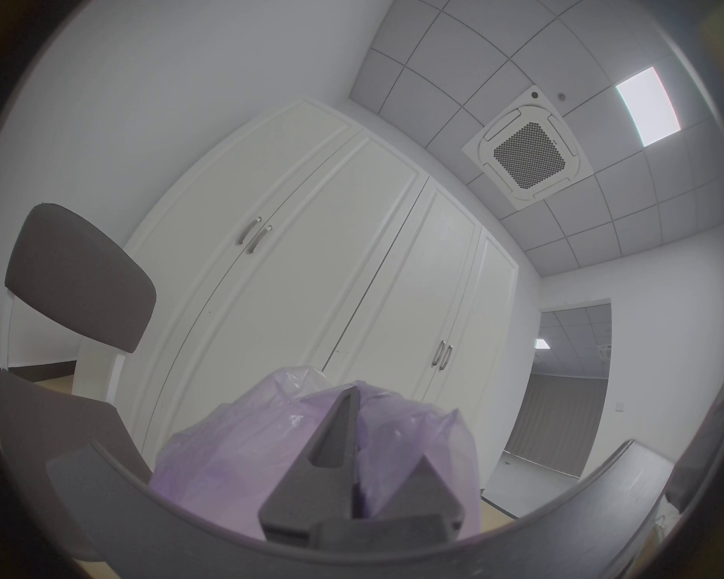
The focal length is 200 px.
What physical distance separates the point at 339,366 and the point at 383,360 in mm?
149

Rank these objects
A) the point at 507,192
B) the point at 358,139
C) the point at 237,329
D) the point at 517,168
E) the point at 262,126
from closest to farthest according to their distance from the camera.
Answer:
1. the point at 237,329
2. the point at 262,126
3. the point at 358,139
4. the point at 517,168
5. the point at 507,192

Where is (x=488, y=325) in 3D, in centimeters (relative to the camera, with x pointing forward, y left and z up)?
(84.5, -61.5, -17.5)

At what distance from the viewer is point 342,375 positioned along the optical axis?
1.909 ft

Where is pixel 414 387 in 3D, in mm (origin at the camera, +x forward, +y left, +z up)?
(660, -193, -360)

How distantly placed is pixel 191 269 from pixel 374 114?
216.7cm

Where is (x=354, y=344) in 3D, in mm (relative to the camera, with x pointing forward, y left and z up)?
(611, 25, -175)

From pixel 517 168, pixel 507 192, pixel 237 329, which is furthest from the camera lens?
pixel 507 192

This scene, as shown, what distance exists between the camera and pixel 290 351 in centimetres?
54.1

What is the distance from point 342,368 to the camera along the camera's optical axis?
58.5cm

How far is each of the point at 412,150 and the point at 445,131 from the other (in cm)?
37.4

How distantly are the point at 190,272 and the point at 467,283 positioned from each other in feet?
3.46

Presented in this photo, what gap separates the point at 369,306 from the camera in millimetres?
648

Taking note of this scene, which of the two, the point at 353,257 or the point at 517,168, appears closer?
the point at 353,257

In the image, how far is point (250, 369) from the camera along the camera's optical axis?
19.40 inches

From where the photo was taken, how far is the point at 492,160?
1420 millimetres

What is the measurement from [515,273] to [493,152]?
1229mm

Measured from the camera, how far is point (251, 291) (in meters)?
0.53

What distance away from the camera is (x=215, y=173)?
20.91 inches

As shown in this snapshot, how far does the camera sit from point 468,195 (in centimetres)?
183.8

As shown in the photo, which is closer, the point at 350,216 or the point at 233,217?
the point at 233,217

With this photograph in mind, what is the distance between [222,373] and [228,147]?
793 millimetres

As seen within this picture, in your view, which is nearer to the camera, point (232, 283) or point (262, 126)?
point (232, 283)
